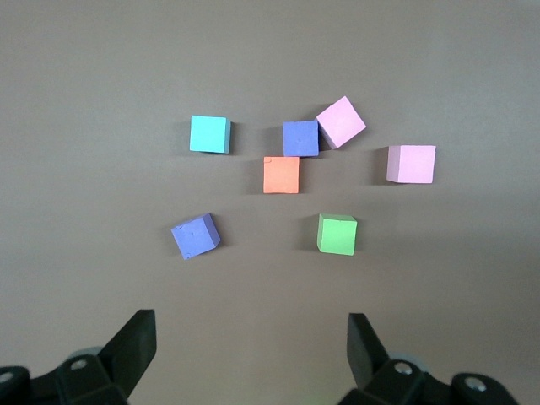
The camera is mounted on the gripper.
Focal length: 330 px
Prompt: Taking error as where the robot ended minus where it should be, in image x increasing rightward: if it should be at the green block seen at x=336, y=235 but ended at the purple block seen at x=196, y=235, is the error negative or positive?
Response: negative

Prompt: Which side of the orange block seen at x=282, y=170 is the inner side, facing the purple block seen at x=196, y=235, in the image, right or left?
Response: left

